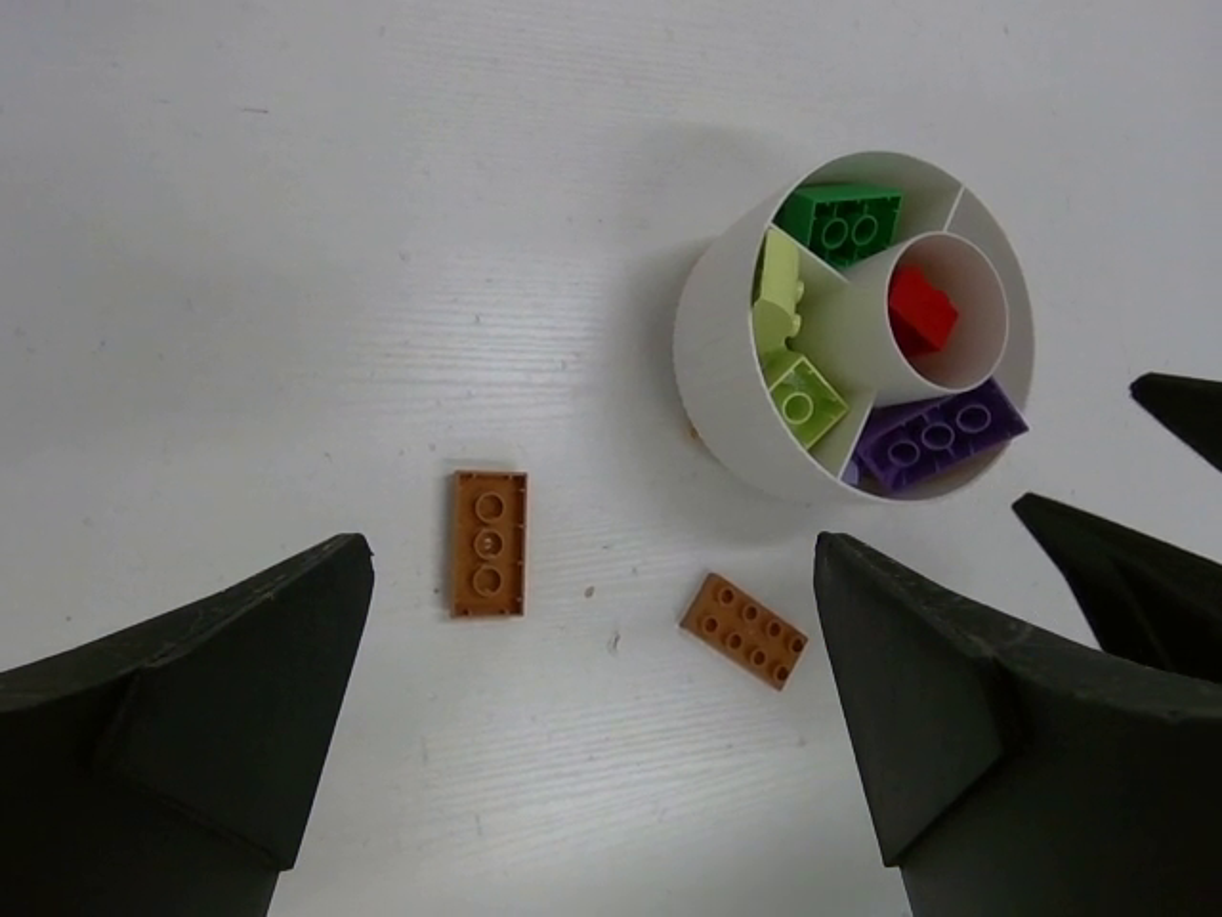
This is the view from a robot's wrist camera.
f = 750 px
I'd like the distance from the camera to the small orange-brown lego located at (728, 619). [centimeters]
About 37 centimeters
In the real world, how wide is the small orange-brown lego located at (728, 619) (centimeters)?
About 3 centimeters
